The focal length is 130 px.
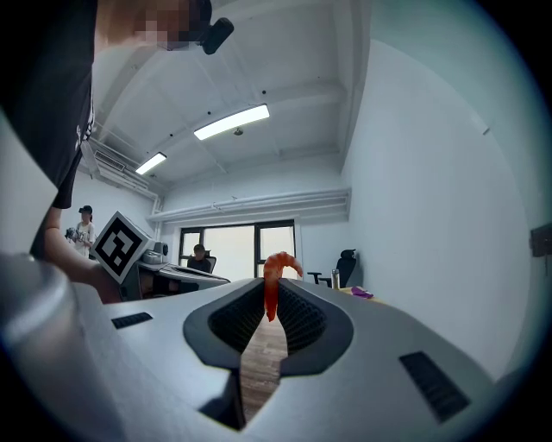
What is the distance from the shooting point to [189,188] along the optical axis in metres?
3.410

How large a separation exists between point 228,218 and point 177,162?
6.679ft

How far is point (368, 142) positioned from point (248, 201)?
6.501ft

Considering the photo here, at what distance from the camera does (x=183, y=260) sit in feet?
11.209

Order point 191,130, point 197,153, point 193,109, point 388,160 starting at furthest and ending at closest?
point 197,153, point 191,130, point 193,109, point 388,160

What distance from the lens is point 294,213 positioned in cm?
258.3

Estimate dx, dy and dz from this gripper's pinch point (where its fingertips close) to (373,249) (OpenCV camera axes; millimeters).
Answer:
(1231, 340, 1244)

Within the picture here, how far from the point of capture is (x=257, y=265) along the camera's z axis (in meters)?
2.838

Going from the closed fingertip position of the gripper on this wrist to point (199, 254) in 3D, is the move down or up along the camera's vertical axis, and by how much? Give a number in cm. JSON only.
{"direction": "down", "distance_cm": 61.7}

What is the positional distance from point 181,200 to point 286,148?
3.246 metres

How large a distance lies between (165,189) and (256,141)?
11.586 feet

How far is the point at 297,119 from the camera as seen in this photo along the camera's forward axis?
2.044 meters

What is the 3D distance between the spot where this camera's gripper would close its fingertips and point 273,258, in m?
0.020

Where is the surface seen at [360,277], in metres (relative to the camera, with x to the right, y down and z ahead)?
(1.377, 0.945, 1.741)

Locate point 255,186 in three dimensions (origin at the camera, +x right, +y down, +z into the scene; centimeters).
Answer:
(-37.9, -70.0, 281.7)

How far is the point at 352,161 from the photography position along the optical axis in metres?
1.679

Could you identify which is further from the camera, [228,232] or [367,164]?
[228,232]

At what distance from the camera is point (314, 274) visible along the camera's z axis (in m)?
2.063

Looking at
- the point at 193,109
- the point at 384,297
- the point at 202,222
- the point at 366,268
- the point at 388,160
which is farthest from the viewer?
the point at 202,222

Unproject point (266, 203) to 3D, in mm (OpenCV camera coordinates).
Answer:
(-132, -277, 2472)

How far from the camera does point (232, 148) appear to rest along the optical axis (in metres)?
2.659

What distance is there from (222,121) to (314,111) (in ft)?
5.154

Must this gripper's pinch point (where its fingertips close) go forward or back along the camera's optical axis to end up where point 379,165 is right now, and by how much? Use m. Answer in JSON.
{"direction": "forward", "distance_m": 0.925}

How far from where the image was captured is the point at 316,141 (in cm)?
250.1

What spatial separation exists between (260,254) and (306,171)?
207.6 cm

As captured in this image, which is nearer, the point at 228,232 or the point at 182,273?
the point at 182,273

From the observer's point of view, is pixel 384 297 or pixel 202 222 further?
pixel 202 222
